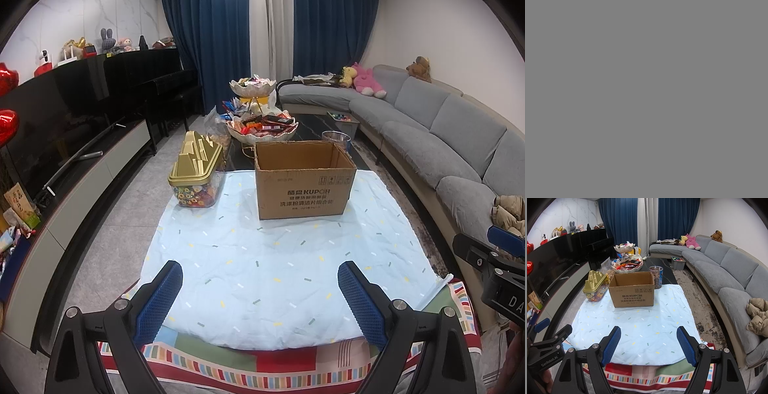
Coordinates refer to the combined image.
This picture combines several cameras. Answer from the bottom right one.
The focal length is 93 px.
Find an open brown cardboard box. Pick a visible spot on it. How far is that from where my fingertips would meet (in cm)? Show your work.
Where the fingertips would meet: at (649, 327), depth ≈ 12.9 cm
Open brown cardboard box: at (632, 290), depth ≈ 44.6 cm
Forward = object depth − fingertip depth = 44.6 − 12.9 = 31.7 cm
Right of the fingertips ≈ -8.0 cm
Down from the fingertips ≈ -9.3 cm
Straight-line distance = √(forward² + right² + down²) = √(31.7² + (-8.0)² + (-9.3)²) = 34.0 cm
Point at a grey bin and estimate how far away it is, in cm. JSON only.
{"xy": [678, 263], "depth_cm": 171.7}
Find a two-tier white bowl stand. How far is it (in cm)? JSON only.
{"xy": [627, 264], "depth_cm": 70.6}
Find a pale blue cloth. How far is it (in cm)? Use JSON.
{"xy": [635, 324], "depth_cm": 44.8}
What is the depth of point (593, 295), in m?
0.54
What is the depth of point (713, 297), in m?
0.89
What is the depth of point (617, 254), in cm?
104.2
